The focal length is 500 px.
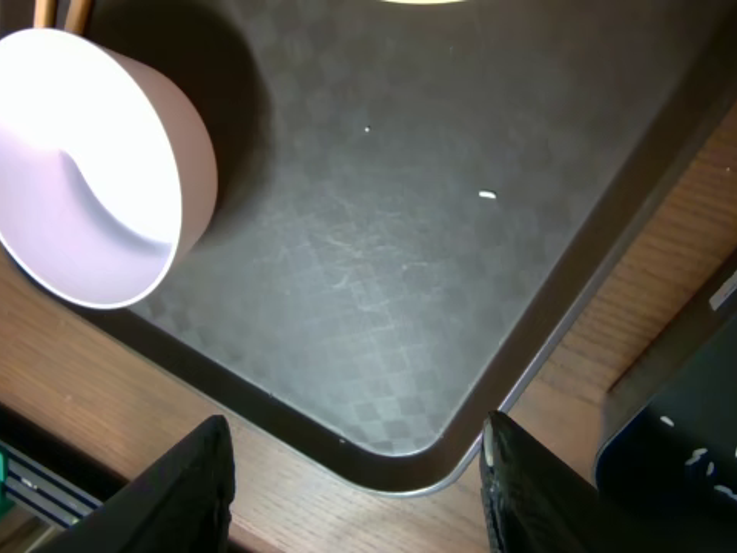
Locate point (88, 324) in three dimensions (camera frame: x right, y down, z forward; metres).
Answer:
(-0.171, 0.029, 0.295)

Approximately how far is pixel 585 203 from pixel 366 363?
0.12 metres

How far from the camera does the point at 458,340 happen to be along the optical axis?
231mm

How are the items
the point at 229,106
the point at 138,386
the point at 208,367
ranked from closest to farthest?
1. the point at 229,106
2. the point at 208,367
3. the point at 138,386

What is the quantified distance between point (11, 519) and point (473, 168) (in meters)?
0.45

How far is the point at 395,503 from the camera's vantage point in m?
0.28

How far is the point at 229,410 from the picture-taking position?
0.921ft

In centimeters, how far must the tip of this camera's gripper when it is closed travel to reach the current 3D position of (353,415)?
17.5

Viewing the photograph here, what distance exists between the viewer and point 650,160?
0.18m

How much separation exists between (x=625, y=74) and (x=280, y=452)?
257 millimetres

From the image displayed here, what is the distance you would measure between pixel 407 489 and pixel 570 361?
104 mm

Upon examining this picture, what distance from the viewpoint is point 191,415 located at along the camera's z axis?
1.008 ft

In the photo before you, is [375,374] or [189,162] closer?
[189,162]

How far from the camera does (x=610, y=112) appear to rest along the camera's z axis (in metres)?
0.18

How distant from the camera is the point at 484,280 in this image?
0.22 metres

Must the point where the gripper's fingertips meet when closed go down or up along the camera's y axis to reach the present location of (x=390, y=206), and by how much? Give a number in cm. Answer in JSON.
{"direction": "up", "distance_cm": 6.5}

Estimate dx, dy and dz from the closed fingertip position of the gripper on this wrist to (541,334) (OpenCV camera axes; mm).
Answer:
(75, -11, 113)

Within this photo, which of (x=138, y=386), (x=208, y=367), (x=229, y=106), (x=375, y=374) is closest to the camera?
(x=229, y=106)

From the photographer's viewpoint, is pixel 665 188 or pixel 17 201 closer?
pixel 665 188

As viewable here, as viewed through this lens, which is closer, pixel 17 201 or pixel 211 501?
pixel 211 501

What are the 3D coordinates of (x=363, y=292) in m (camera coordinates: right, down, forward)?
(-0.003, 0.008, 0.238)

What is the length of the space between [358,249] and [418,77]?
7.8 cm

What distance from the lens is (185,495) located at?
0.07 meters

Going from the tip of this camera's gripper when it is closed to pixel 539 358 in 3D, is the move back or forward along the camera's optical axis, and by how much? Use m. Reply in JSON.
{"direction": "forward", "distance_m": 0.113}

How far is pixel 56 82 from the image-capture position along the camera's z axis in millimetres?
222

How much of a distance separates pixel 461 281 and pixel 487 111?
2.83 inches

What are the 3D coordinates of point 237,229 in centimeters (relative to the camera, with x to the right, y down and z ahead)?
(-6.6, -2.4, 24.8)
